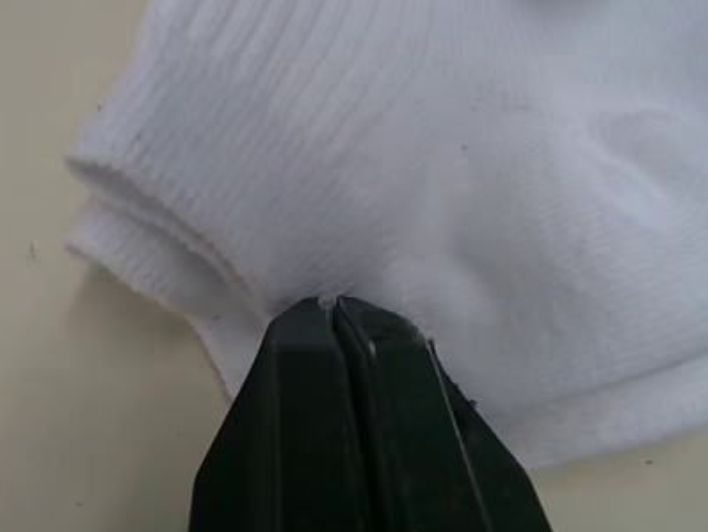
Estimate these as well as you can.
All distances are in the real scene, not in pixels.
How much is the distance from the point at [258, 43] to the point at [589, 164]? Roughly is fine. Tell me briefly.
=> approx 49 millimetres
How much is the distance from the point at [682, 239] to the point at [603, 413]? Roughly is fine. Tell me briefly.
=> approx 25 millimetres
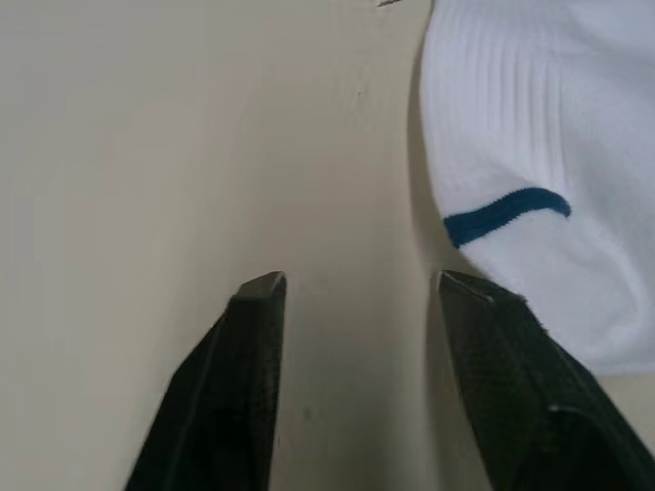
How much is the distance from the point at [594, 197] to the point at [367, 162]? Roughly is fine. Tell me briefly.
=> approx 61 millimetres
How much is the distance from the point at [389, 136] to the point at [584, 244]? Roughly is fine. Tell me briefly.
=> approx 62 millimetres
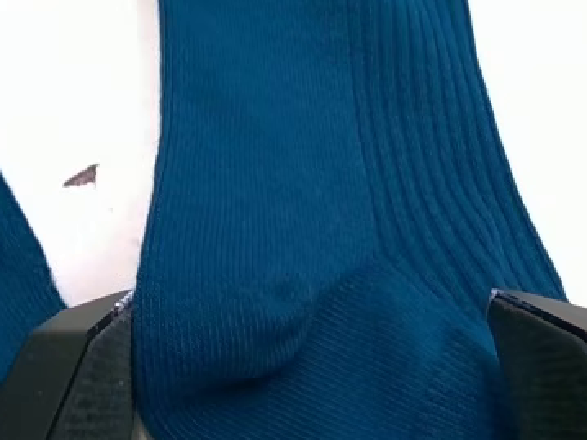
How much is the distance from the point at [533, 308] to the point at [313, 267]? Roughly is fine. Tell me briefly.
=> approx 36 millimetres
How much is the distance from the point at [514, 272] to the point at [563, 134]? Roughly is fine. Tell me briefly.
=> approx 55 millimetres
